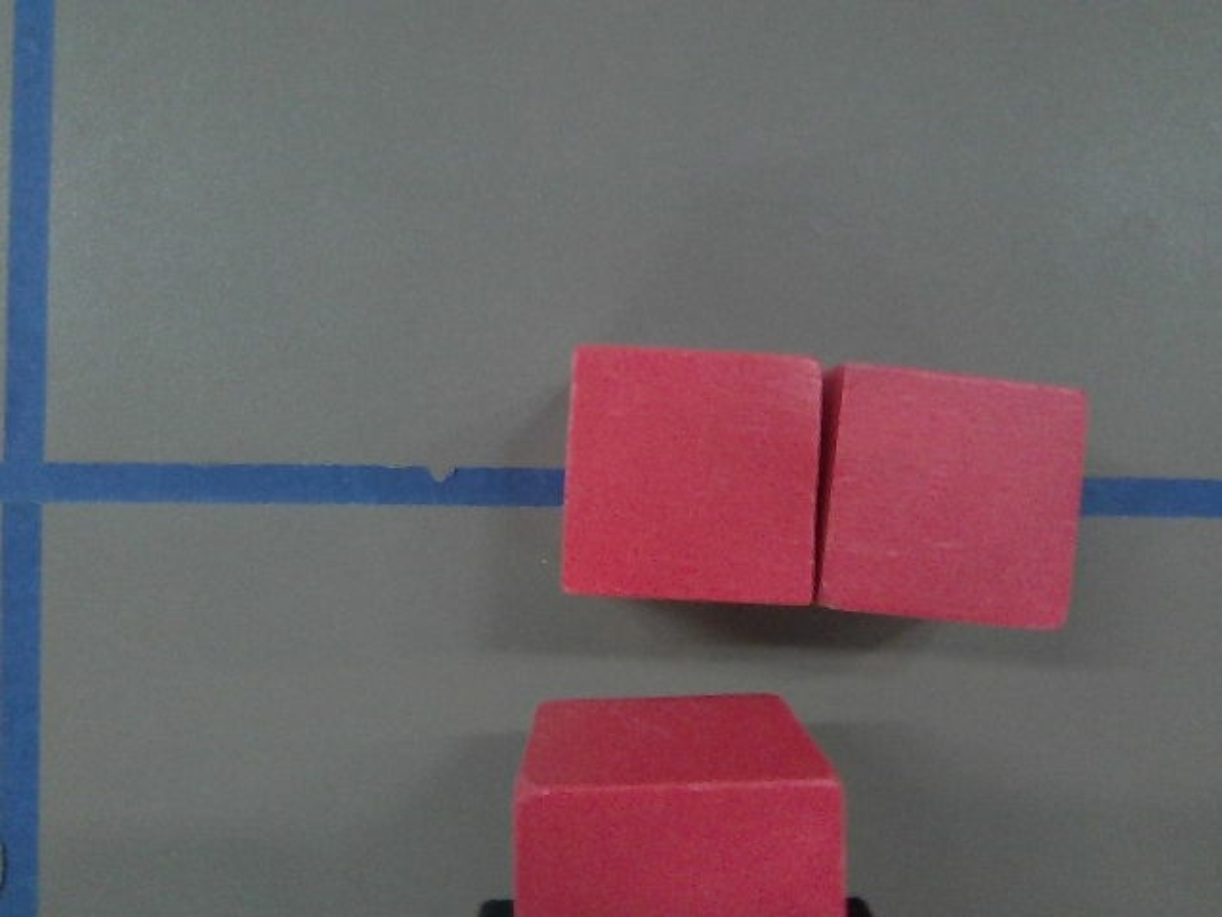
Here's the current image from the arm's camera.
the block at (951, 472), width
1: 0.034 m 2: 0.053 m
2: 0.053 m
Compute the depth of the block at (951, 472) in camera coordinates.
1: 0.183 m 2: 0.359 m 3: 0.704 m
1: 0.183 m
